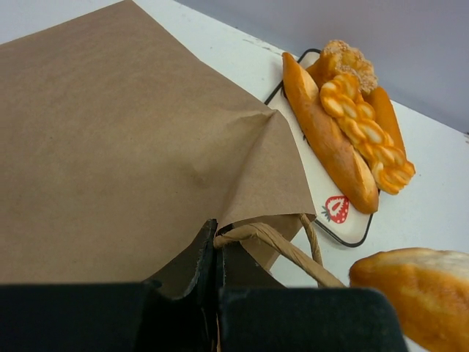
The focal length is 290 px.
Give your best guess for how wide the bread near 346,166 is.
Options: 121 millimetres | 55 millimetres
55 millimetres

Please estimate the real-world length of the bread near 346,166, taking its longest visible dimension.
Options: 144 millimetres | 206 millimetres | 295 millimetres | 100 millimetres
295 millimetres

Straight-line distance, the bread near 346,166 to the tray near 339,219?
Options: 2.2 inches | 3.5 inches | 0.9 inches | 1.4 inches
3.5 inches

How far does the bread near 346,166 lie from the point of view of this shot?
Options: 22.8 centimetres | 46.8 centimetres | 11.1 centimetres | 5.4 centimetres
46.8 centimetres

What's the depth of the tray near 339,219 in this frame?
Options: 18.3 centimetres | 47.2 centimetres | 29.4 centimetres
47.2 centimetres

